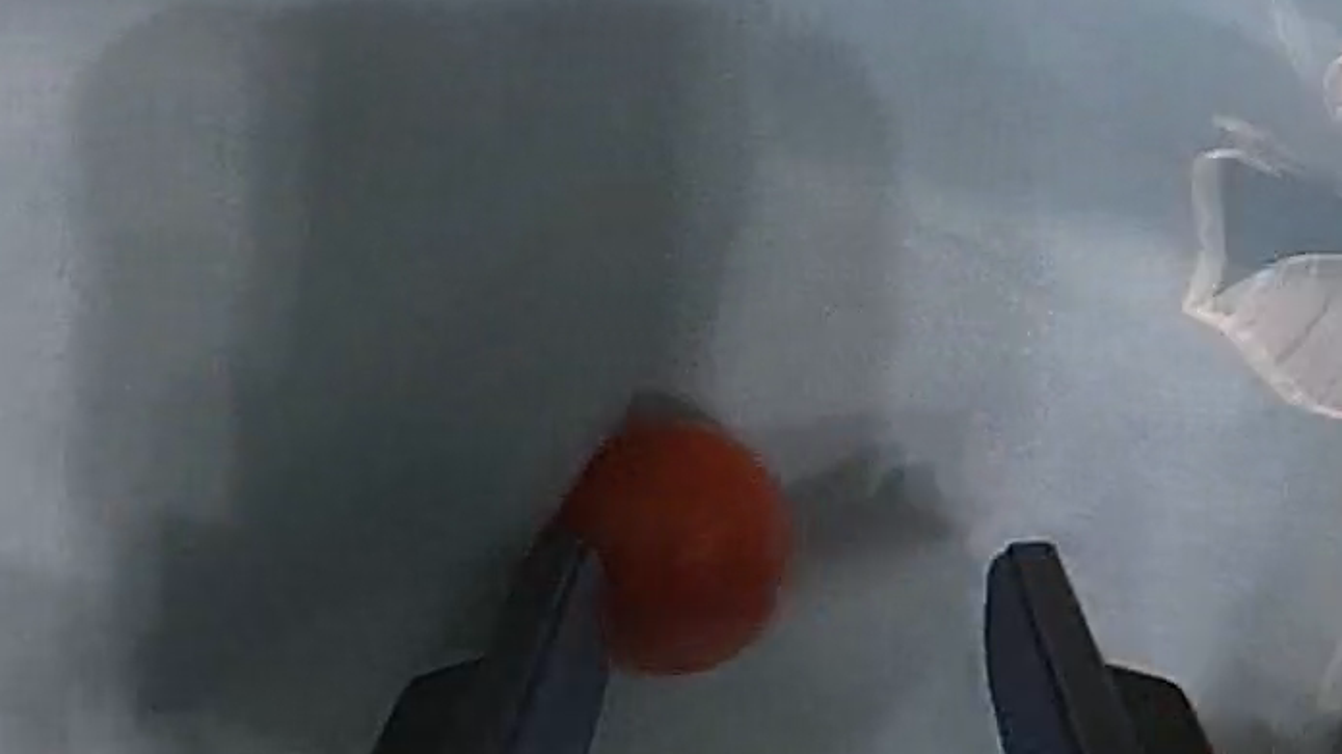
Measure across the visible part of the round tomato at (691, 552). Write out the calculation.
True size ≈ 3.1 cm
Opposite edges: (631, 409), (735, 656)
Size in pixels = √((735 − 631)² + (656 − 409)²) = 268 px
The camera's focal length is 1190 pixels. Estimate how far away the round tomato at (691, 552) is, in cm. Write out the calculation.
Depth = focal length × true size ÷ size in pixels = 1190 × 3.1 ÷ 268 = 13.8 cm
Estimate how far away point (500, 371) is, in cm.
12.5
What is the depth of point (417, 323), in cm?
12.1
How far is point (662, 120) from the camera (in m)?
0.132
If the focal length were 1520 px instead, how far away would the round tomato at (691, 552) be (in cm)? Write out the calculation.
Depth = focal length × true size ÷ size in pixels = 1520 × 3.1 ÷ 268 = 17.6 cm
